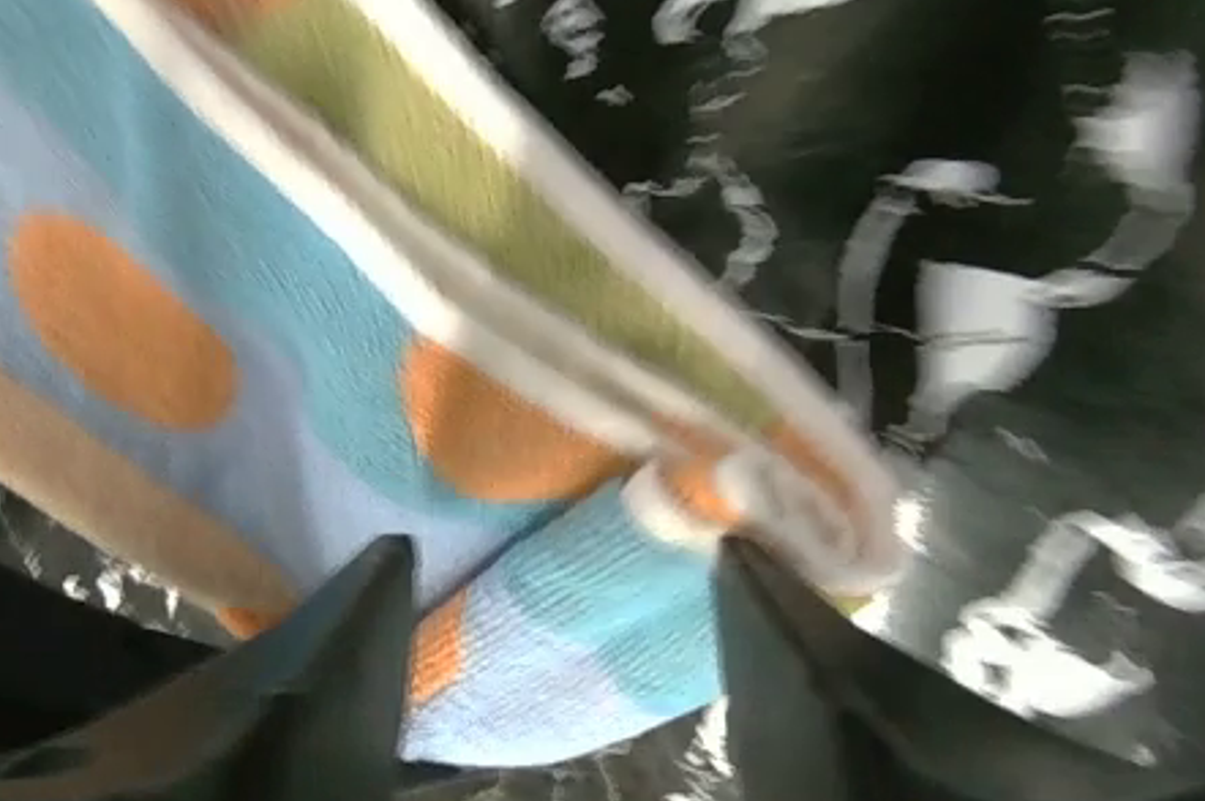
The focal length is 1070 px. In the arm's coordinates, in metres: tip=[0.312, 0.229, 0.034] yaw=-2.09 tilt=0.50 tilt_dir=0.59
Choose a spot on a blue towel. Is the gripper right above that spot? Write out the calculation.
Blue towel: pixel (102, 303)
Spot straight below the gripper: (589, 523)
Offset right in the picture: about -0.094 m
Offset up in the picture: about 0.012 m
Picture right, in the arm's axes = (cos(yaw), sin(yaw)) = (cos(-2.09), sin(-2.09)) = (-0.496, -0.868)
Picture up, in the arm's axes = (-sin(yaw), cos(yaw)) = (0.868, -0.496)
Move = offset right * picture right + offset up * picture up = -0.094 * (-0.496, -0.868) + 0.012 * (0.868, -0.496) = (0.057, 0.076) m
Goal = tip + move = (0.312, 0.229) + (0.057, 0.076) = (0.369, 0.305) m
Distance to move = sqrt(0.057^2 + 0.076^2) = 0.095 m
Lined up (within 0.02 m)? 0.095 >= 0.02, so no
